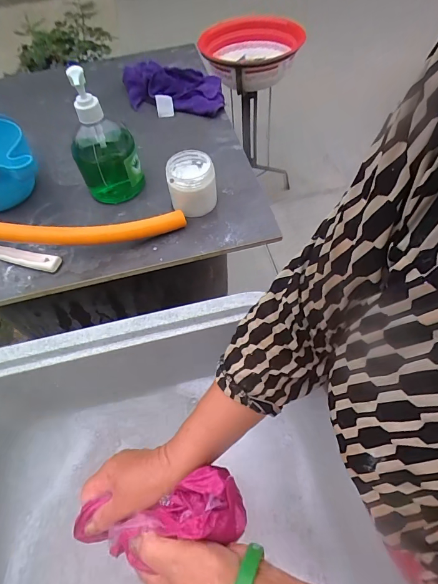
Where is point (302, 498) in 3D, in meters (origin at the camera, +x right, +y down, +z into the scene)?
(0.114, 0.283, 0.489)

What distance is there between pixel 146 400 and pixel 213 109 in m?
0.528

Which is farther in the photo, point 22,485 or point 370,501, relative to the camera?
point 22,485

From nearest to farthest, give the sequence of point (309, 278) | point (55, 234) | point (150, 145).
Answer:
point (309, 278) < point (55, 234) < point (150, 145)

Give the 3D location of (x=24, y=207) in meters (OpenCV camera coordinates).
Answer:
(-0.300, -0.131, 0.552)

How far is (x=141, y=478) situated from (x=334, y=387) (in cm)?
21.1

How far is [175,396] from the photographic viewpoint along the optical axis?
571mm

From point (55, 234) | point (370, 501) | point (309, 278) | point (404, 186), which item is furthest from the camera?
point (55, 234)

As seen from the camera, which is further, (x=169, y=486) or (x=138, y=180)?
(x=138, y=180)

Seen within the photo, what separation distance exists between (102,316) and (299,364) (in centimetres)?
36.7

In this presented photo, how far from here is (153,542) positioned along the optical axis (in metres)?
0.294

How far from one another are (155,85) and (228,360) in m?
0.574

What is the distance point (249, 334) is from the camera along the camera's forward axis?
350 mm

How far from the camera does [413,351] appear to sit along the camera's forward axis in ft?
0.640

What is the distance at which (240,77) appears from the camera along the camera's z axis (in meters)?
1.332

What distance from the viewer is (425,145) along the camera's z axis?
0.176 metres

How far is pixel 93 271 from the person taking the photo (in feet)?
1.508

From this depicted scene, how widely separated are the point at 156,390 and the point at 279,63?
1.311 m

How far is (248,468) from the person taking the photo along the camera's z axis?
51.6 cm

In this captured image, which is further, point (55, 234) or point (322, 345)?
point (55, 234)

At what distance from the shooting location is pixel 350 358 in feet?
0.806

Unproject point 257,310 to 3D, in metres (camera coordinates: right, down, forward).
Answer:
(0.038, 0.018, 0.347)

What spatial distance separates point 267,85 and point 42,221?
1.232 metres
